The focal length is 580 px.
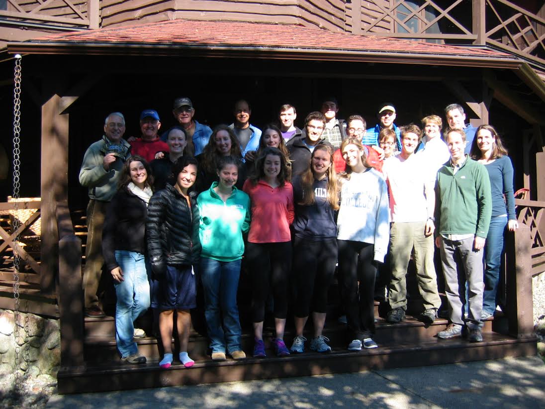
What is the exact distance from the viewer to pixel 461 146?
19.0ft

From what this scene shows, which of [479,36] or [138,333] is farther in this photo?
[479,36]

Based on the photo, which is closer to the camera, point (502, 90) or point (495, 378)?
point (495, 378)

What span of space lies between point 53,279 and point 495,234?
184 inches

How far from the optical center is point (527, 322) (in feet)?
19.2

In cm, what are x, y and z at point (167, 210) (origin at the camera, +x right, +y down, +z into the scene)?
(-90, 5, 495)

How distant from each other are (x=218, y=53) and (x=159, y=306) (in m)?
2.99

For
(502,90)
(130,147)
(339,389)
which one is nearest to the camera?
(339,389)

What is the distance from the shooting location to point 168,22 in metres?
8.84

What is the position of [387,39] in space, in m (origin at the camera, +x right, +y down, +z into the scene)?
(1.67, -2.41, 8.45)

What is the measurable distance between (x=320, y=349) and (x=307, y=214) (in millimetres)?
1222

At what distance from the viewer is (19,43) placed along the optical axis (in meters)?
5.96

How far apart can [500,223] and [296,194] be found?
7.34 feet

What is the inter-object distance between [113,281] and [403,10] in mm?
9272

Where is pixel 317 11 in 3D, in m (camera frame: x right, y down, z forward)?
(0.74, -3.22, 9.64)

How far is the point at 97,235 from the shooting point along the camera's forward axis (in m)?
5.66

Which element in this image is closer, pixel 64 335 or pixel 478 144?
pixel 64 335

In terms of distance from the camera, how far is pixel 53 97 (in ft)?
20.8

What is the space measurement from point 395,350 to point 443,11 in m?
5.57

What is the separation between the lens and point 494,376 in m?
5.20

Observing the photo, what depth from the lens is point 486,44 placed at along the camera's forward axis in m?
10.0

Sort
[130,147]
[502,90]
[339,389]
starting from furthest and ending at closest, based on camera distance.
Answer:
[502,90] → [130,147] → [339,389]

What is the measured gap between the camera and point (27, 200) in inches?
258
